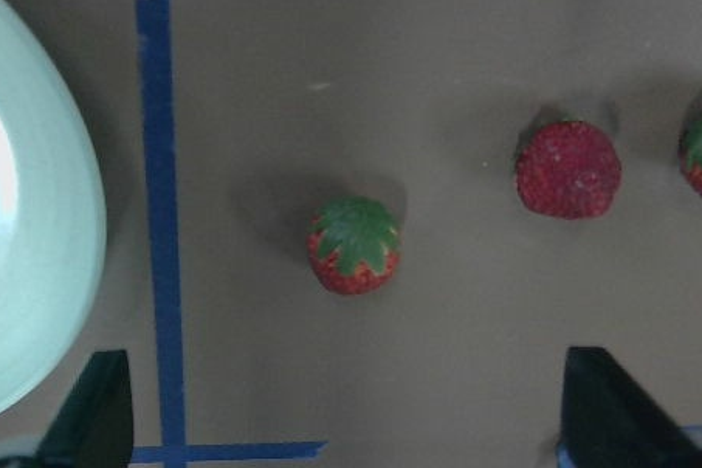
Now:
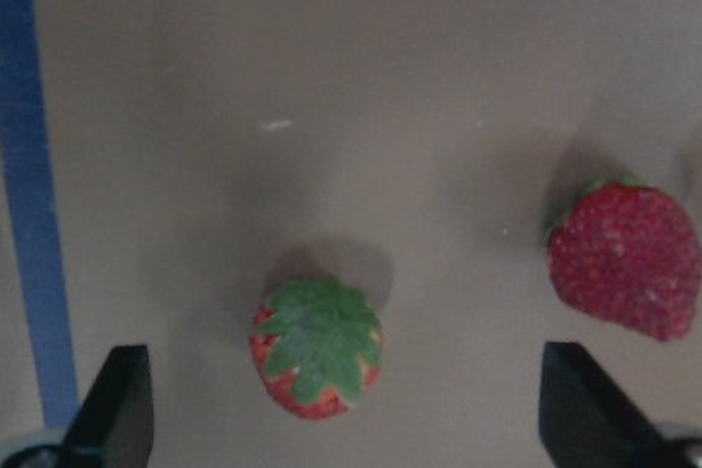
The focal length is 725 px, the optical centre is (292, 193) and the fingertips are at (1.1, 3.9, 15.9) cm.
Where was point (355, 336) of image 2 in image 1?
[379, 228]
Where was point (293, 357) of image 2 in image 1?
[335, 241]
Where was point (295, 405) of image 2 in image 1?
[338, 277]
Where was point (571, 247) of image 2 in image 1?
[527, 163]
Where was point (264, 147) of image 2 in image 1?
[312, 103]
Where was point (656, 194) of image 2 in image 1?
[583, 124]
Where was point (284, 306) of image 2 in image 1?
[329, 210]
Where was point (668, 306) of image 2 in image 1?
[590, 189]
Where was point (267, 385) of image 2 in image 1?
[318, 269]
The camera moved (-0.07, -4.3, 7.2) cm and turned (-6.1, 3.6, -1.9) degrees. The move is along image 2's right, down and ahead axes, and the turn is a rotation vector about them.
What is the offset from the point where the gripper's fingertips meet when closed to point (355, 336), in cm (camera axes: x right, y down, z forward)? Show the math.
Match in image 1: (379, 228)
Lens distortion: small
With the camera's turn undone = (379, 228) rotated by (6.1, -3.6, 1.9) degrees = (333, 153)
Shift in y = 153 - 336 = -183 px
Pixels from centre = 153 - 193 = -40 px
Depth = (focal length · move down - pixels from centre · move ahead) / shift = (725 · (-4.3) - (-40) · 7.2) / (-183) = (-3117.5 - (-288)) / (-183) = -2829.5 / (-183) = 15.5 cm
Right of the camera = (x - centre x) · depth / focal length = (355 - 292) · 15.5 / 725 = 1.3 cm
Down from the camera = (y - centre y) · depth / focal length = (336 - 193) · 15.5 / 725 = 3.1 cm
Offset = (right, down, depth) - fingertips = (1.3, 3.1, 15.5) - (1.1, 3.9, 15.9) = (0.2, -0.8, -0.4) cm
Is that point where the fingertips would close? yes
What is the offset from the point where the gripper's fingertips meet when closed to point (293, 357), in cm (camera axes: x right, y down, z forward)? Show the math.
Match in image 1: (335, 241)
Lens distortion: small
With the camera's turn undone = (335, 241) rotated by (6.1, -3.6, 1.9) degrees = (289, 164)
Shift in y = 164 - 357 = -193 px
Pixels from centre = 164 - 193 = -29 px
Depth = (focal length · move down - pixels from centre · move ahead) / shift = (725 · (-4.3) - (-29) · 7.2) / (-193) = (-3117.5 - (-208.8)) / (-193) = -2908.7 / (-193) = 15.1 cm
Right of the camera = (x - centre x) · depth / focal length = (293 - 292) · 15.1 / 725 = 0.0 cm
Down from the camera = (y - centre y) · depth / focal length = (357 - 193) · 15.1 / 725 = 3.4 cm
Offset = (right, down, depth) - fingertips = (0.0, 3.4, 15.1) - (1.1, 3.9, 15.9) = (-1.1, -0.5, -0.8) cm
Is that point where the fingertips would close? yes
